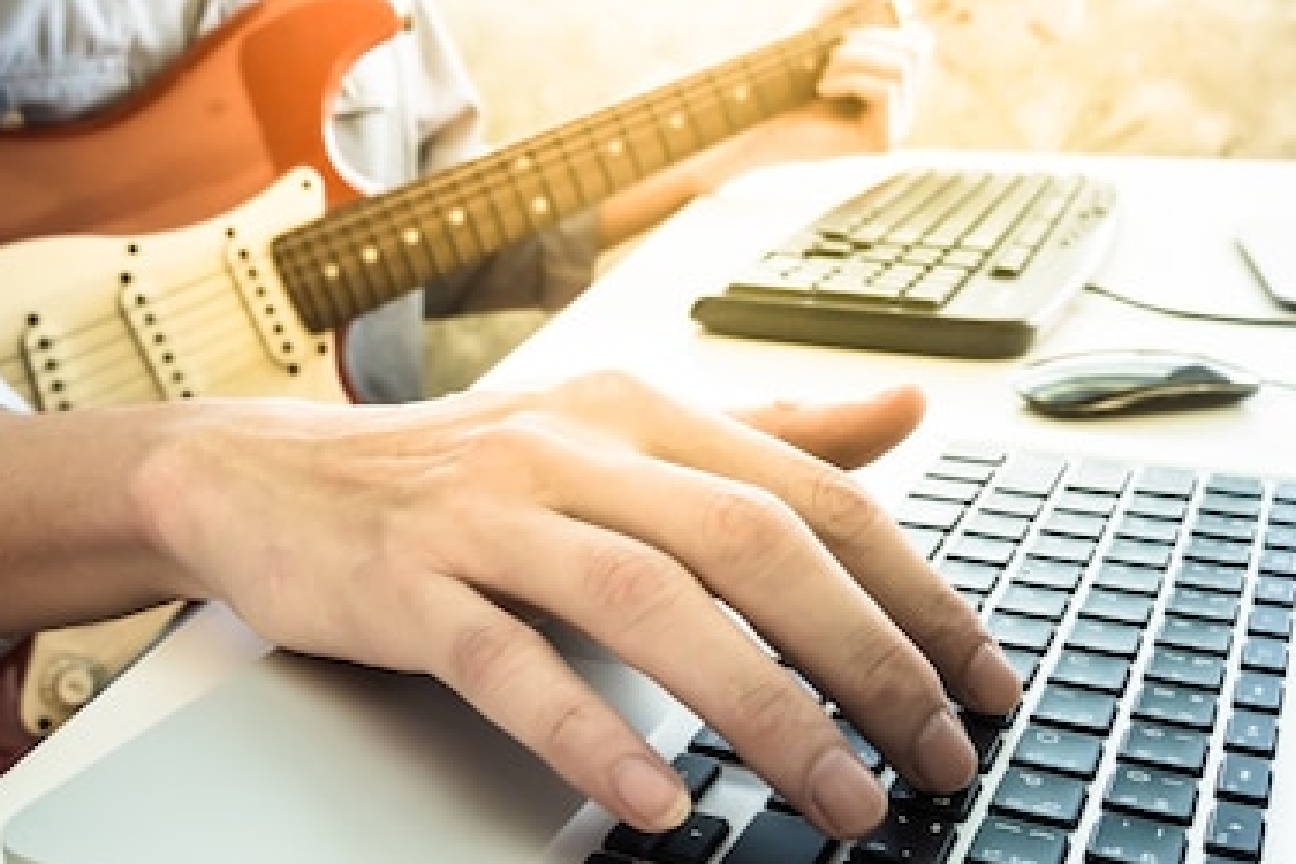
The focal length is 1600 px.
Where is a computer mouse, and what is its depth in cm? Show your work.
Position in the image: (1131, 381)
Edge pixels: (1017, 385), (1259, 381)
Span in the image = √((1259 − 1017)² + (385 − 381)²) = 242 px
Physical span ≈ 10.6 cm
Depth = focal length × physical span ÷ span in the image = 1600 × 10.6 ÷ 242 = 70.1 cm
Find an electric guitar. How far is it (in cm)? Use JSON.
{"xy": [257, 233], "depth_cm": 91.9}
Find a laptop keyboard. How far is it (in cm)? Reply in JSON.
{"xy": [1055, 786], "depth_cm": 44.2}
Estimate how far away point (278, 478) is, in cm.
53.4
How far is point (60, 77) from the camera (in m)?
0.916
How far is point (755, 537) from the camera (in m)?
0.473
